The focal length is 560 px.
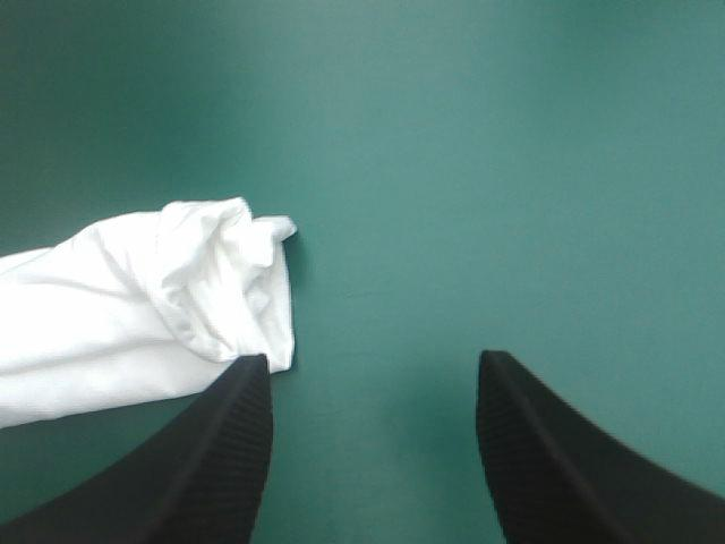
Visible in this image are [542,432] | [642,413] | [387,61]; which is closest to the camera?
[542,432]

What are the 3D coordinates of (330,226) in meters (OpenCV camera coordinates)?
(-0.021, -0.014, 0.385)

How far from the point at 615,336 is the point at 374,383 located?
0.492ft

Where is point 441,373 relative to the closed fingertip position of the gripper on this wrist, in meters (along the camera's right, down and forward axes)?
(0.048, 0.047, 0.227)

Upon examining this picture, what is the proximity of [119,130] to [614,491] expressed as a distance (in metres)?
0.434

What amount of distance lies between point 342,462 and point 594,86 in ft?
0.984

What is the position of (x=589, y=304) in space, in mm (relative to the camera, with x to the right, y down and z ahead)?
(141, 36, 349)

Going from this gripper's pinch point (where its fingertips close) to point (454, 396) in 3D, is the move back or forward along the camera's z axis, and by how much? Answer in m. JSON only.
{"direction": "forward", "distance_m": 0.222}

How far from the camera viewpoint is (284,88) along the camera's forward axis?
41.8 cm

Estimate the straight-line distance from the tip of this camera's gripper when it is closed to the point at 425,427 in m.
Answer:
0.236

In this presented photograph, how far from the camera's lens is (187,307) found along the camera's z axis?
375mm

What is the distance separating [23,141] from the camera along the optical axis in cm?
43.6

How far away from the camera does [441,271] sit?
366 millimetres

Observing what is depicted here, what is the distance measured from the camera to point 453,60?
1.338ft

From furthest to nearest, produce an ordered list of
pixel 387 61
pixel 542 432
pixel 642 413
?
pixel 387 61, pixel 642 413, pixel 542 432

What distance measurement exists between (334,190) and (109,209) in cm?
16.6

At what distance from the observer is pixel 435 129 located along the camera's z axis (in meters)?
0.394

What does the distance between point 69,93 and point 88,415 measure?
0.809 feet

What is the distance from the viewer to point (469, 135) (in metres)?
0.390

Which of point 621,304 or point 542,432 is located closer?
point 542,432

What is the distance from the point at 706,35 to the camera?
1.272 feet

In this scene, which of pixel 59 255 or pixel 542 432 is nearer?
pixel 542 432

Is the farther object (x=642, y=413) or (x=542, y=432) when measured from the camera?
(x=642, y=413)

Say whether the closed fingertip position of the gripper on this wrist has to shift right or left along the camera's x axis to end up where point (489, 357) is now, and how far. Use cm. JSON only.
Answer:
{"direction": "right", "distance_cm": 2.5}

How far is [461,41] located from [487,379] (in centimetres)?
35.3

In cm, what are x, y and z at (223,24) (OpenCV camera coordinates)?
(-10.7, -17.3, 43.9)

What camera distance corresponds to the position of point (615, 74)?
15.29 inches
